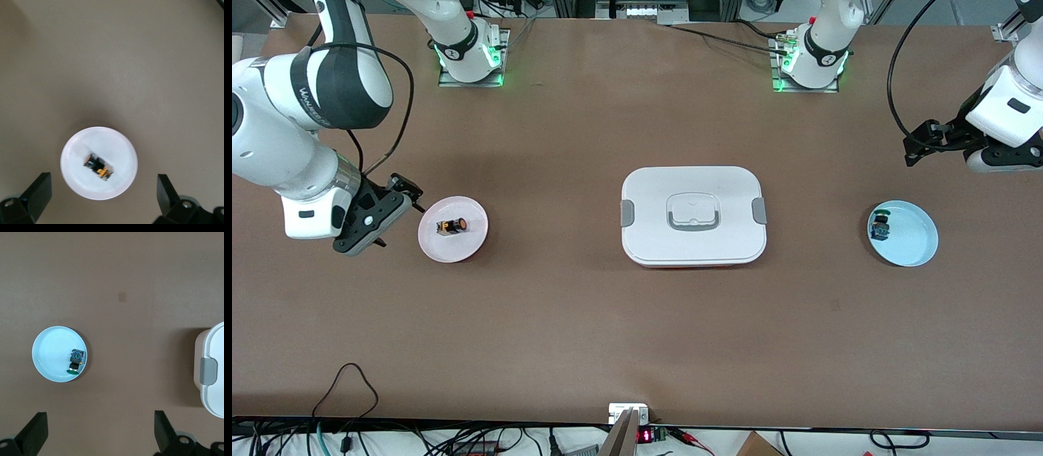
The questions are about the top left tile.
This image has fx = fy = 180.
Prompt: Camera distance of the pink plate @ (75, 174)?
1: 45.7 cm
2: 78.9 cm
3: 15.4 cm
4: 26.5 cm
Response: 1: 45.7 cm

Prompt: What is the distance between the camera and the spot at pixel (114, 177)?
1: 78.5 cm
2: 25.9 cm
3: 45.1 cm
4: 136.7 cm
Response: 3: 45.1 cm

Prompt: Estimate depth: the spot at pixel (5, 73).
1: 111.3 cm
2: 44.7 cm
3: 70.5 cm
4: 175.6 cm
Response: 2: 44.7 cm

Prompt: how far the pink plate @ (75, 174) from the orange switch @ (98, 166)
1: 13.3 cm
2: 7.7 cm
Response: 2: 7.7 cm

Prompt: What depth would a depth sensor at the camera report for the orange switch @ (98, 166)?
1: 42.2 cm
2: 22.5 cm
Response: 1: 42.2 cm

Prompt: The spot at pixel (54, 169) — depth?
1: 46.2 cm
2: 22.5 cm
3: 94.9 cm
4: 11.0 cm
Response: 1: 46.2 cm

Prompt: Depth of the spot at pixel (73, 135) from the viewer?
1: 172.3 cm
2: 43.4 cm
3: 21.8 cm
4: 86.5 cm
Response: 2: 43.4 cm

